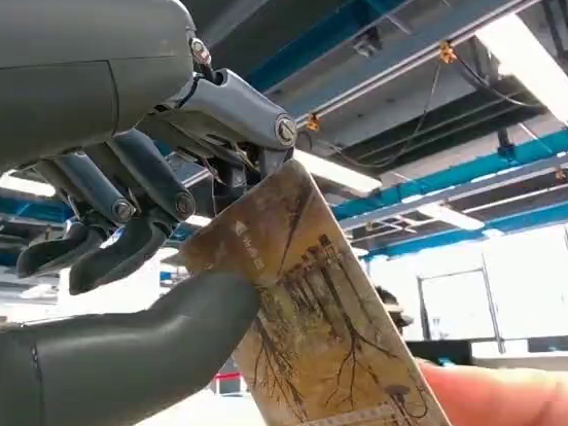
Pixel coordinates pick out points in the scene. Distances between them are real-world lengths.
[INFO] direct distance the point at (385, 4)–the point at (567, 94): 1.4 metres
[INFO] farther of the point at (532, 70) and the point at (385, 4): the point at (532, 70)
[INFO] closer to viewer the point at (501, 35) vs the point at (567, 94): the point at (501, 35)
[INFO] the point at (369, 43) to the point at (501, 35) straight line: 0.7 metres
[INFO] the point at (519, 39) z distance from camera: 2.3 metres
